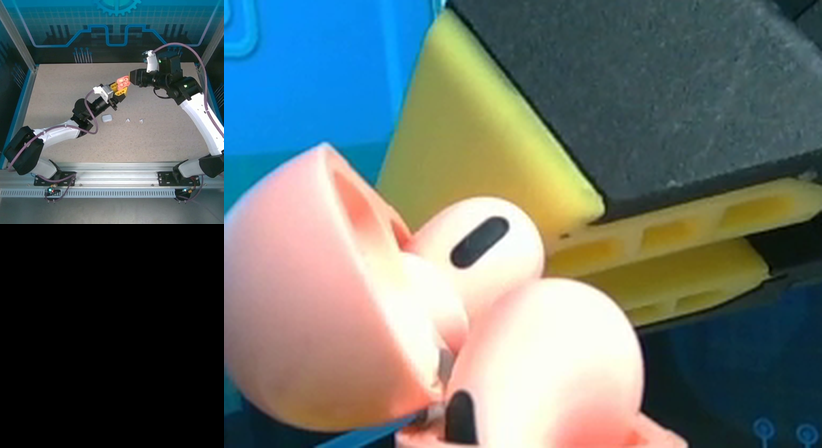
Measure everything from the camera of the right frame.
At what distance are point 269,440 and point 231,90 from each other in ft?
0.900

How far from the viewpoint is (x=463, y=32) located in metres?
0.104

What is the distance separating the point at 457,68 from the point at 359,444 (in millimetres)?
667

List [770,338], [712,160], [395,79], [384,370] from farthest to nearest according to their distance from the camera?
[395,79], [770,338], [712,160], [384,370]

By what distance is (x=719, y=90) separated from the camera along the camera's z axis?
0.098 meters

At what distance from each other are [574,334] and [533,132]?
3.5 centimetres

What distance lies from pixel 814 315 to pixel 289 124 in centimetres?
44.9

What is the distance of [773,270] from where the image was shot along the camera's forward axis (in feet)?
0.482

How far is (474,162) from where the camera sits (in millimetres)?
104

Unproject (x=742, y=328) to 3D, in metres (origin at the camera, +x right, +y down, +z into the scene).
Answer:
(0.184, 0.088, 0.698)

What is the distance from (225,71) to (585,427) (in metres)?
0.616

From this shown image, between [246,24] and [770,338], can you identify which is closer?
[246,24]

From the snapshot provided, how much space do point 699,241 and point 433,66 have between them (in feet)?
0.143

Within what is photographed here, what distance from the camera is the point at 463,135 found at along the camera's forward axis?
104mm

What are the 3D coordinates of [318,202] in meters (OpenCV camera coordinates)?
(-0.018, -0.002, 0.072)

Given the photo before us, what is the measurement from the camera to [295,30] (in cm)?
67.7

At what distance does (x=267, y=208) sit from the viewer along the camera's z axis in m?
0.073

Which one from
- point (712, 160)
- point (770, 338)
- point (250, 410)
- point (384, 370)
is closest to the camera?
point (384, 370)

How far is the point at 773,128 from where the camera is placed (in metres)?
0.096

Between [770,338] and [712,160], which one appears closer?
[712,160]

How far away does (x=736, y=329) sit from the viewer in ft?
2.299

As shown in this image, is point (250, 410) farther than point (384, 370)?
Yes

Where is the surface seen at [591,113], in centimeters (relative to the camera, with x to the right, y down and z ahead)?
(0.8, -1.3, 9.8)
